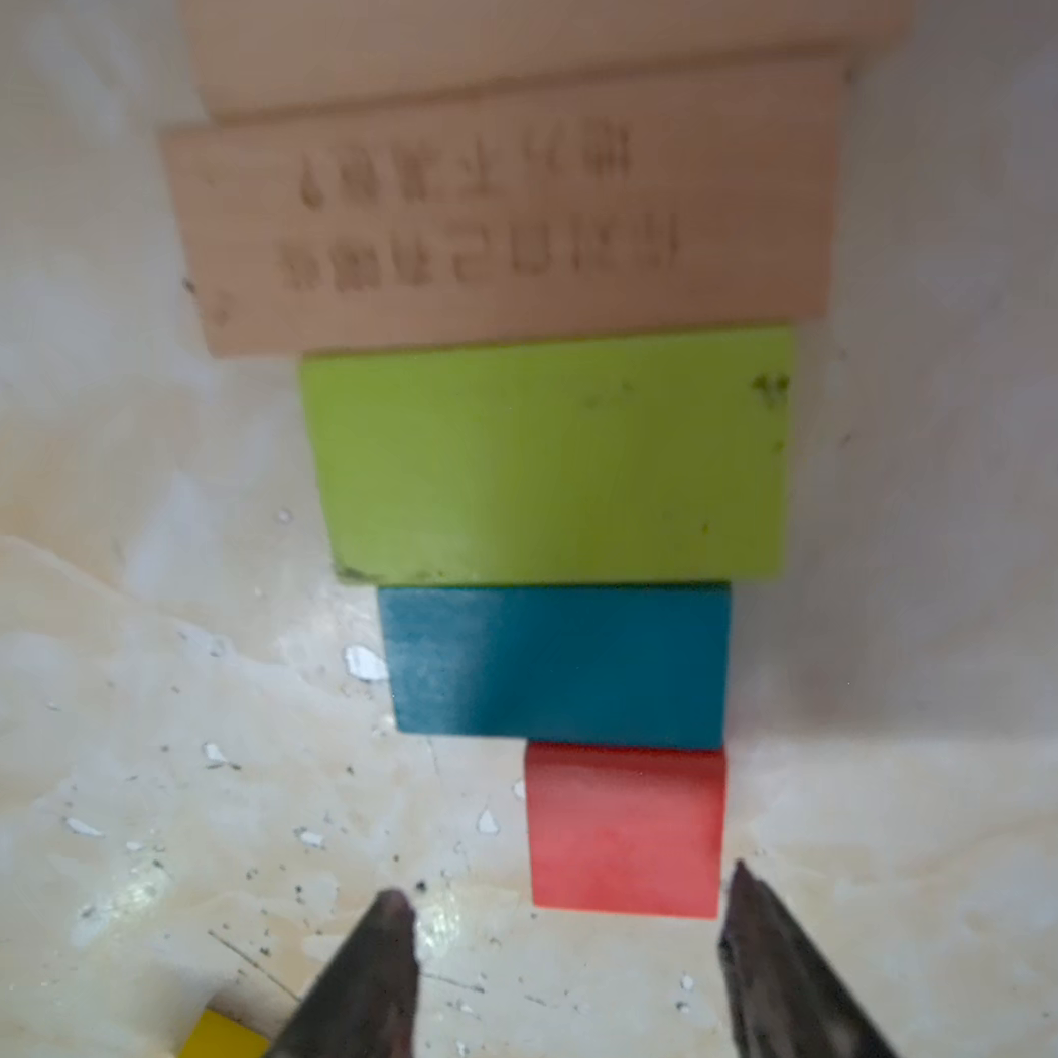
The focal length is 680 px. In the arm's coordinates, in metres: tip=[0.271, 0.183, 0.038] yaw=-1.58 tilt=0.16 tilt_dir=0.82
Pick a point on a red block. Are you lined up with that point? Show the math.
Red block: at (627, 829)
Going straight down, the gripper lands at: (587, 849)
Gap right in the picture ≈ 0.006 m
Gap up in the picture ≈ 0.004 m
Picture right, in the arm's axes = (cos(yaw), sin(yaw)) = (cos(-1.58), sin(-1.58)) = (-0.009, -1.000)
Picture up, in the arm's axes = (-sin(yaw), cos(yaw)) = (1.000, -0.009)
Move = gap right × picture right + gap up × picture up = 0.006 × (-0.009, -1.000) + 0.004 × (1.000, -0.009) = (0.004, -0.006) m
New position = tip + move = (0.271, 0.183) + (0.004, -0.006) = (0.275, 0.177) m
Length of the move = √(0.004² + (-0.006)²) = 0.007 m
Lined up (within 0.02 m)? 0.007 < 0.02, so yes
